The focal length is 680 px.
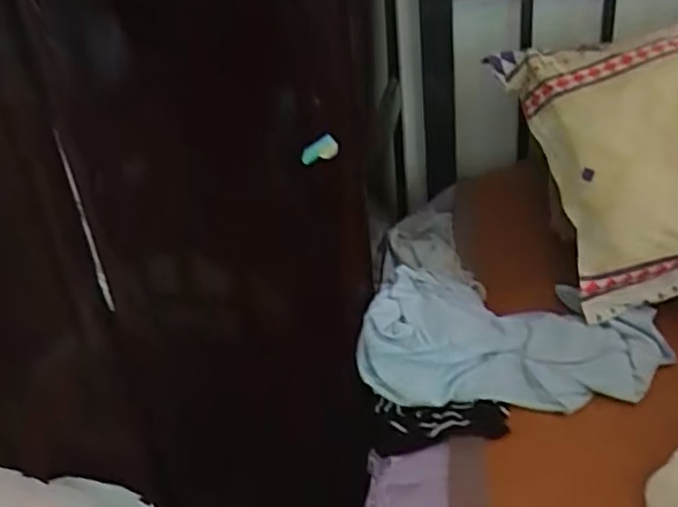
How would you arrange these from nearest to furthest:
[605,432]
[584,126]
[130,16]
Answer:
[605,432]
[584,126]
[130,16]

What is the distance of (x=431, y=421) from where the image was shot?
0.802m

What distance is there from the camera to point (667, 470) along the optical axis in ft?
2.126

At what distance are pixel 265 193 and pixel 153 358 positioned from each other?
499 mm

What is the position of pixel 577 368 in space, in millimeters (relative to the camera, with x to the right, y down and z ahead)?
(283, 136, 808)

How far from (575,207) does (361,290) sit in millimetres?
315

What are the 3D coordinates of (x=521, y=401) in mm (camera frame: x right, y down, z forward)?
(209, 169, 777)

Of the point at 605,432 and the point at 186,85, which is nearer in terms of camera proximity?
the point at 605,432

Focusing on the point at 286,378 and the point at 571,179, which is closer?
the point at 571,179

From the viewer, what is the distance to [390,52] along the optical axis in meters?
0.805

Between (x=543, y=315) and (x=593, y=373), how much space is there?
4.51 inches

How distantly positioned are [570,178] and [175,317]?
729 millimetres

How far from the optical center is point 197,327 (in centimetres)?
124.9

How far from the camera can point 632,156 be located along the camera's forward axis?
2.962 ft

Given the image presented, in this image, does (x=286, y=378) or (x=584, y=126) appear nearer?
(x=584, y=126)

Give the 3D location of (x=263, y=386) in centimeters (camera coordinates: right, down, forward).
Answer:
(-13.7, 24.2, 123.6)

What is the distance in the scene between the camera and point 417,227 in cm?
106.7

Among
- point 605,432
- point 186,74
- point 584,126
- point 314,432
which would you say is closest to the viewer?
point 605,432

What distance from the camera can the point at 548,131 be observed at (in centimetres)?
96.3

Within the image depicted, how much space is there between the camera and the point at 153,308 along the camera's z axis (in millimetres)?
1244

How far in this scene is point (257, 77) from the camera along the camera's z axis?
860 mm

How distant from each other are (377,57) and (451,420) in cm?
42.3

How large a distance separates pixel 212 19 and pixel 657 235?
0.662m
